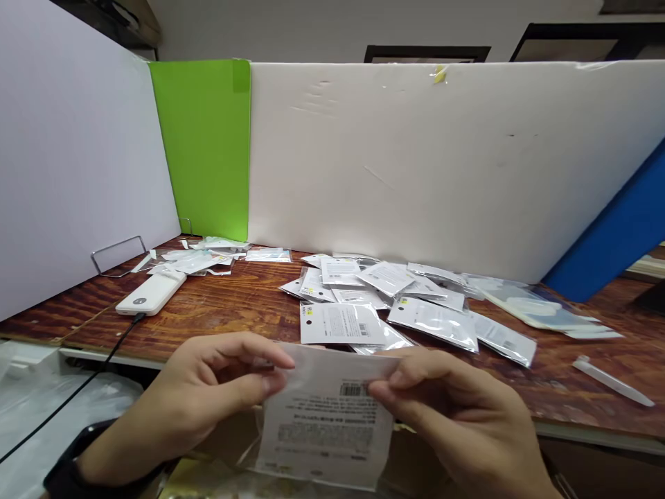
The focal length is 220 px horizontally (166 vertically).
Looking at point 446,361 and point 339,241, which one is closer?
point 446,361

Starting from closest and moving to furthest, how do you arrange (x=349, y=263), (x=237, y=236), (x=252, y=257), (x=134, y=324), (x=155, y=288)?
(x=134, y=324), (x=155, y=288), (x=349, y=263), (x=252, y=257), (x=237, y=236)

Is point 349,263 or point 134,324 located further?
point 349,263

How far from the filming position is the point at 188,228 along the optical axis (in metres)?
0.677

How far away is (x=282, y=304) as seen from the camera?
17.19 inches

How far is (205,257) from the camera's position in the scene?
0.506 metres

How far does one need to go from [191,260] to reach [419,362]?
20.23 inches

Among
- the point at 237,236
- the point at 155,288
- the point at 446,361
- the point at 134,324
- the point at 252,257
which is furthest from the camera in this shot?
the point at 237,236

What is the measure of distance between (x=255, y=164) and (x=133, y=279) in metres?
0.494

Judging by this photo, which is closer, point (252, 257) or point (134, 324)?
point (134, 324)

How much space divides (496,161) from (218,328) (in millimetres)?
746

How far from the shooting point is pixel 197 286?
43.0 centimetres

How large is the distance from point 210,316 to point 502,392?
1.248 feet

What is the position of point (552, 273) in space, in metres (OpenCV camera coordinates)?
(0.577, 0.087, 0.763)

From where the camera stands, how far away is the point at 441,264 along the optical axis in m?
0.725

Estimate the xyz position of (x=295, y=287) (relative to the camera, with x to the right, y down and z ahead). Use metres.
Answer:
(-0.082, 0.108, 0.464)

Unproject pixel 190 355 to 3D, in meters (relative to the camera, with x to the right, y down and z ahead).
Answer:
(-0.092, 0.092, 0.125)

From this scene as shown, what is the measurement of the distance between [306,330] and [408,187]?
1.699ft

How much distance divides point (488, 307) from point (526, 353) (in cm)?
16.3

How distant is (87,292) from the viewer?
0.339m

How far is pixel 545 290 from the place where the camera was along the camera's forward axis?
75.4 centimetres

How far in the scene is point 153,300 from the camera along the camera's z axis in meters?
0.330

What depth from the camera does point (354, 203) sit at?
642mm
